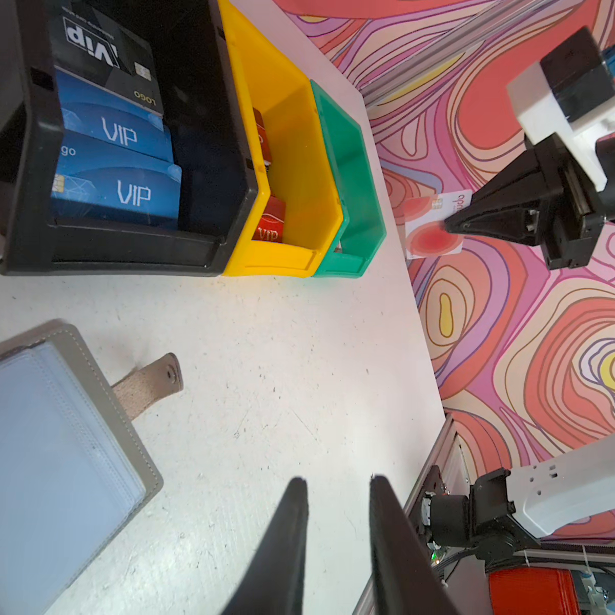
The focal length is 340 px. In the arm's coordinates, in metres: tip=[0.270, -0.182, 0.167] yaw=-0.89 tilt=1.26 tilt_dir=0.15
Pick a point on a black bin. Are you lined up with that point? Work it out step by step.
Black bin: pixel (9, 150)
Spot straight below the gripper: (72, 504)
Offset right in the picture ≈ -0.080 m
Offset up in the picture ≈ 0.127 m
Picture right, in the arm's axes = (cos(yaw), sin(yaw)) = (cos(-0.89), sin(-0.89)) = (0.629, -0.777)
Picture up, in the arm's axes = (-sin(yaw), cos(yaw)) = (0.777, 0.629)
Move = offset right * picture right + offset up * picture up = -0.080 * (0.629, -0.777) + 0.127 * (0.777, 0.629) = (0.048, 0.142) m
New position = tip + move = (0.270, -0.182) + (0.048, 0.142) = (0.318, -0.040) m
Length of the move = sqrt(0.048^2 + 0.142^2) = 0.150 m
Lined up (within 0.02 m)? 0.150 >= 0.02, so no
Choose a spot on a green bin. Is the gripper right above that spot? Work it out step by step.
Green bin: pixel (361, 233)
Spot straight below the gripper: (72, 504)
Offset right in the picture ≈ 0.230 m
Offset up in the picture ≈ 0.292 m
Picture right, in the arm's axes = (cos(yaw), sin(yaw)) = (cos(-0.89), sin(-0.89)) = (0.629, -0.777)
Picture up, in the arm's axes = (-sin(yaw), cos(yaw)) = (0.777, 0.629)
Move = offset right * picture right + offset up * picture up = 0.230 * (0.629, -0.777) + 0.292 * (0.777, 0.629) = (0.372, 0.005) m
New position = tip + move = (0.270, -0.182) + (0.372, 0.005) = (0.642, -0.177) m
Length of the move = sqrt(0.372^2 + 0.005^2) = 0.372 m
Lined up (within 0.02 m)? 0.372 >= 0.02, so no
